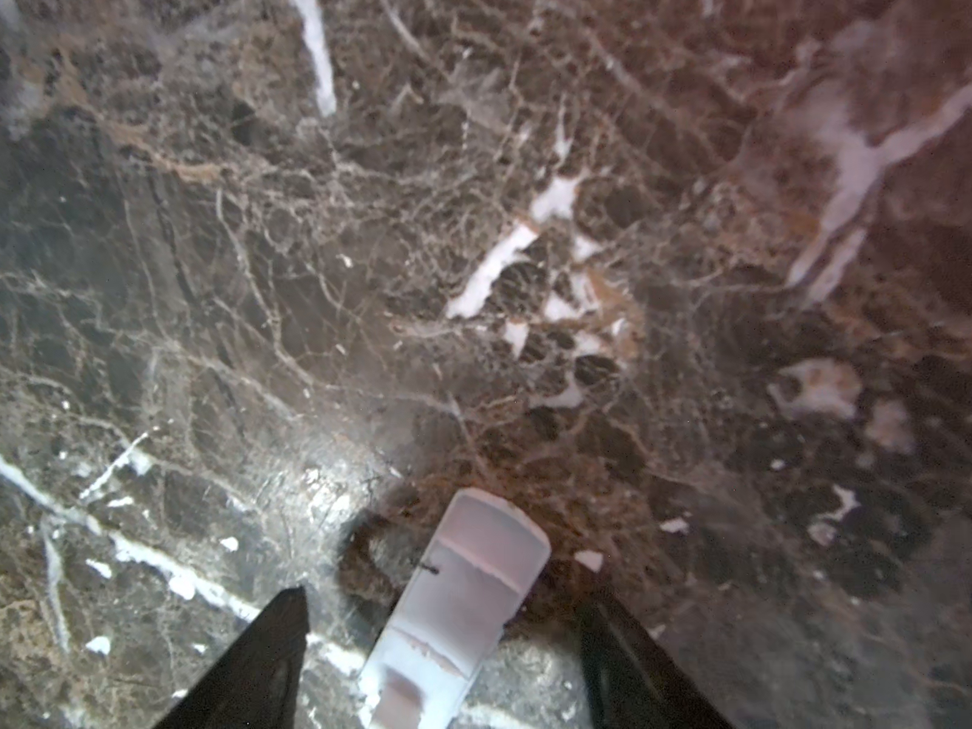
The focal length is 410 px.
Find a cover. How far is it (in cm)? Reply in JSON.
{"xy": [471, 568], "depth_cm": 9.9}
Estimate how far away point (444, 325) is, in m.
0.098
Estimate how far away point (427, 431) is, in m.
0.101
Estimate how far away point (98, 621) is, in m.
0.123
